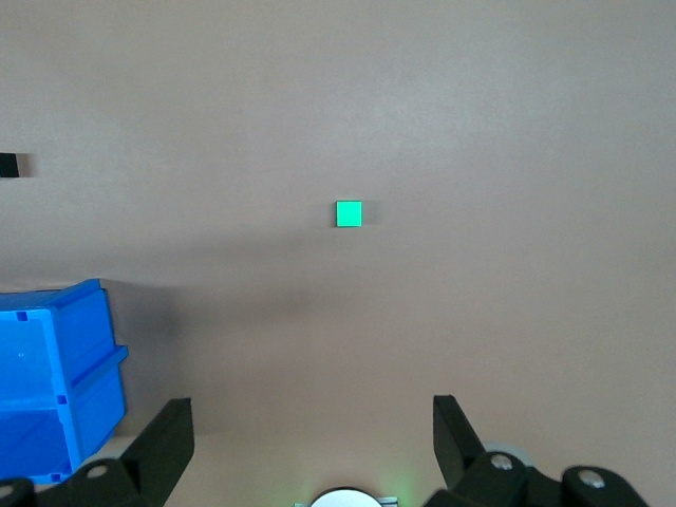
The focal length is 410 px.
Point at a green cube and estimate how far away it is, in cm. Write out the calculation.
Location: (349, 213)
Edges: (336, 214), (362, 214)
Size in pixels = 362 - 336 = 26 px
True size ~ 3.8 cm
Distance from the camera = focal length * true size / size in pixels = 410 * 3.8 / 26 = 59.9 cm
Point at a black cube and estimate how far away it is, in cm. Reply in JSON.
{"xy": [8, 165], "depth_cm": 60.1}
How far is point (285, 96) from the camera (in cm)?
58.0
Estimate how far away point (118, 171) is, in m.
0.611
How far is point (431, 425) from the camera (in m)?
0.688
